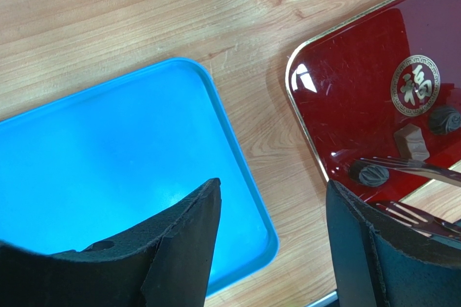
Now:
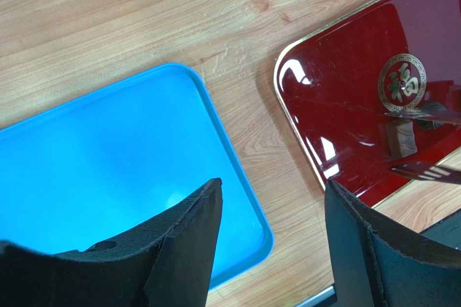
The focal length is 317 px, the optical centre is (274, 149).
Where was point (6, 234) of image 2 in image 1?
[1, 235]
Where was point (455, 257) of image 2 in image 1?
on the gripper
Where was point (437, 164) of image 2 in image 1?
[448, 169]
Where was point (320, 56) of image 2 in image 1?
[333, 55]
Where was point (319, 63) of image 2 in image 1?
[331, 62]
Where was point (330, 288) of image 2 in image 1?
[334, 293]
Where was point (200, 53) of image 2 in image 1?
[209, 48]
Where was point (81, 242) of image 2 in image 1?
[79, 243]
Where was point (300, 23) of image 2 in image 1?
[314, 19]
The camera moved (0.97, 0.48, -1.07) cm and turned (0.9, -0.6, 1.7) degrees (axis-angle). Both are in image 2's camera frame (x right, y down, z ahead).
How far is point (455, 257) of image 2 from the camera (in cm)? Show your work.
Match in image 1: it moves with the camera, so can't triangulate
Estimated depth: about 6.5 cm
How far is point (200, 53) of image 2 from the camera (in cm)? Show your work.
Match in image 1: (209, 48)
Lens distortion: small
Corrected for the turn = (209, 48) rotated by (-0.9, 0.6, -1.7) degrees = (210, 56)
Disparity in x = 210 - 200 = 10 px
Pixels from centre = 210 - 274 = -64 px
Depth = (focal length * move right - pixels from centre * move ahead) / disparity = (317 * 0.97 - (-64) * (-1.07)) / 10 = (307.49 - 68.48) / 10 = 239.01 / 10 = 23.9 cm
